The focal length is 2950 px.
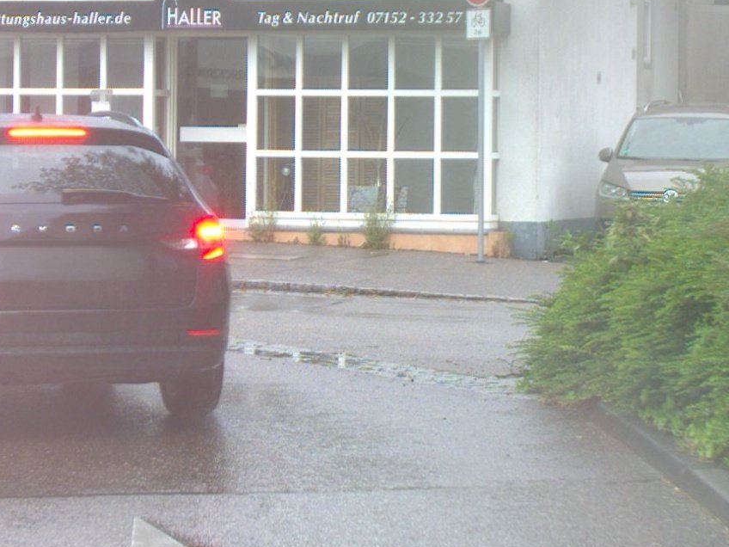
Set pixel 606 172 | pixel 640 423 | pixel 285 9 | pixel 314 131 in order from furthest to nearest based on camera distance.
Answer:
pixel 314 131 > pixel 606 172 > pixel 285 9 > pixel 640 423

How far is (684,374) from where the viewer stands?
42.0ft

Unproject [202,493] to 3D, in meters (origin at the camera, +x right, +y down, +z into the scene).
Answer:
(-0.66, 0.89, 12.04)

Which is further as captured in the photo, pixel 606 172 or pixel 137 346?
pixel 606 172

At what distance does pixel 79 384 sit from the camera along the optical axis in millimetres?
12960

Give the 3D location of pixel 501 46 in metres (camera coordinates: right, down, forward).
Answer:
(1.51, -2.48, 32.30)

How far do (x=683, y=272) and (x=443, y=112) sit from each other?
19.7m

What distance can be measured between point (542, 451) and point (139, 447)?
69.4 inches

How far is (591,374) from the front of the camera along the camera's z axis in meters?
14.7

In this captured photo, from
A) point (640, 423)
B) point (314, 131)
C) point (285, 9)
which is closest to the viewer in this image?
point (640, 423)

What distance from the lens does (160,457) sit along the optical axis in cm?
1286

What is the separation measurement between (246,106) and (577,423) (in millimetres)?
24230

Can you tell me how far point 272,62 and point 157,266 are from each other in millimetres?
19425

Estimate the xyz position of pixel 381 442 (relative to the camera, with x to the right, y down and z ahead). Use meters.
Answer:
(0.07, 0.75, 13.30)

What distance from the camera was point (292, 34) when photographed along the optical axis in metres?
32.6

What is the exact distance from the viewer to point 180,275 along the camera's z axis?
510 inches

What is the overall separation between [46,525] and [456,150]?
2111 cm

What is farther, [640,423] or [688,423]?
[640,423]

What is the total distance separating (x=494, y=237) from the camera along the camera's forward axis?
3156 centimetres

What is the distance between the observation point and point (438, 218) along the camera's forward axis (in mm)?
31742

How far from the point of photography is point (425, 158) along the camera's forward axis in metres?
32.0

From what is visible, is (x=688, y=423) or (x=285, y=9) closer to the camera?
(x=688, y=423)

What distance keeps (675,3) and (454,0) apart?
8675 mm
